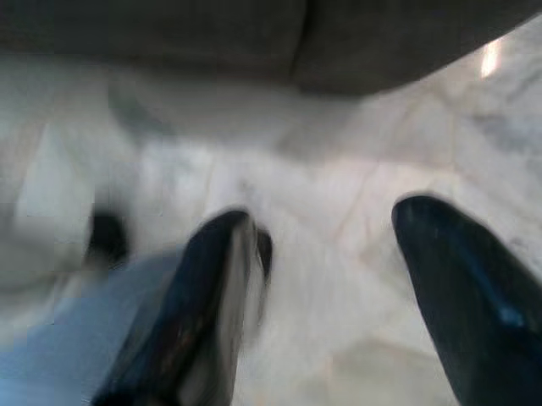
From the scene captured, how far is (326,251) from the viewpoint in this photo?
62.9cm

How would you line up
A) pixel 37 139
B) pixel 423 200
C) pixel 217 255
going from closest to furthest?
pixel 217 255 → pixel 423 200 → pixel 37 139

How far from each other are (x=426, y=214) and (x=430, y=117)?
2.038ft

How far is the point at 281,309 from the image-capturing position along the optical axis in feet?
2.06

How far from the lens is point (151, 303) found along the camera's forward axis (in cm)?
6.1

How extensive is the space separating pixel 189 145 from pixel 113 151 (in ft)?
0.44

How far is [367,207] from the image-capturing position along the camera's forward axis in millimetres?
630

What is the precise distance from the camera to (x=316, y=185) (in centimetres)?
62.9

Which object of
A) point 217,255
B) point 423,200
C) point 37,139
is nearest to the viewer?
point 217,255

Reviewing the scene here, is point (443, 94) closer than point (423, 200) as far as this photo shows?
No

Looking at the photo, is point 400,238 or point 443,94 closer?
point 400,238

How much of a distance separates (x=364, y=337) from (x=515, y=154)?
439 mm

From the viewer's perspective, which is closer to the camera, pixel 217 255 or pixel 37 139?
pixel 217 255

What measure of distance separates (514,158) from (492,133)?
6.4cm

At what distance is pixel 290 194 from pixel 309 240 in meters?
0.09

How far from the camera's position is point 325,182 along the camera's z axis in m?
0.63

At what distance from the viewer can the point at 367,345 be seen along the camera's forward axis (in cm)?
63.4

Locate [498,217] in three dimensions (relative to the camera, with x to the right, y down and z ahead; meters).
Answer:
(0.425, 0.038, 0.641)

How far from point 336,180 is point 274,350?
0.33 meters

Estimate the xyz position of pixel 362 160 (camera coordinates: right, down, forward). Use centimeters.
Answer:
(16.7, -6.8, 63.0)

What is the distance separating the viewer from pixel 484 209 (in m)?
0.64

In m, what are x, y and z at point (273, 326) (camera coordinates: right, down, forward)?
(0.007, 0.237, 0.629)

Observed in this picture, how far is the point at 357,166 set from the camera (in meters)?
0.63
